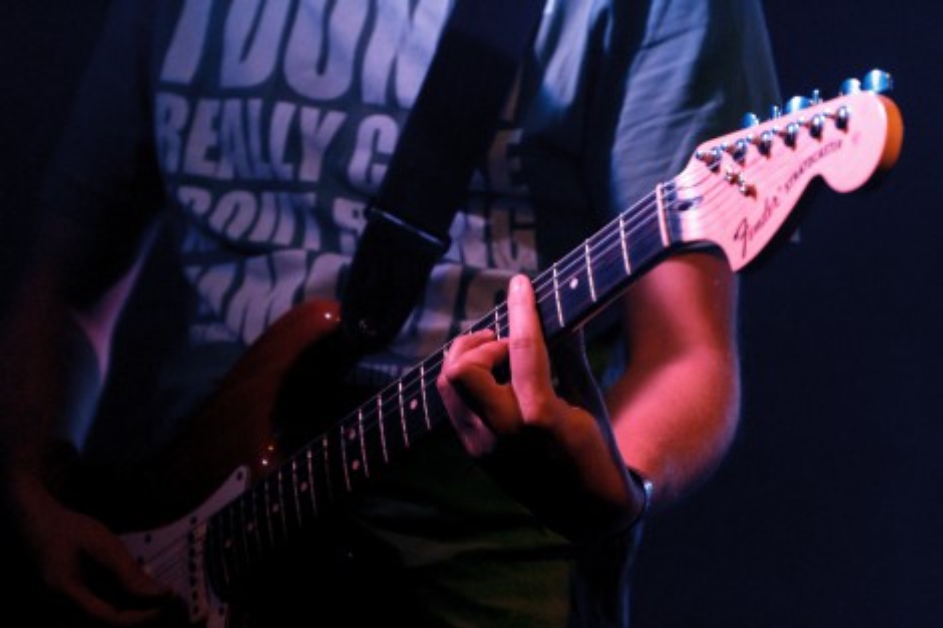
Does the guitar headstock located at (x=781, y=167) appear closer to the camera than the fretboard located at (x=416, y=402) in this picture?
yes
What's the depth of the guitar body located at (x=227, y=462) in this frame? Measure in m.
1.335
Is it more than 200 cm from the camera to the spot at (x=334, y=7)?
no
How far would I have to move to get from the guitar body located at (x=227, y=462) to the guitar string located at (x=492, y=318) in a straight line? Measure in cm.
31.3
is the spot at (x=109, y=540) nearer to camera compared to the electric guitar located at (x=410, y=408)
no
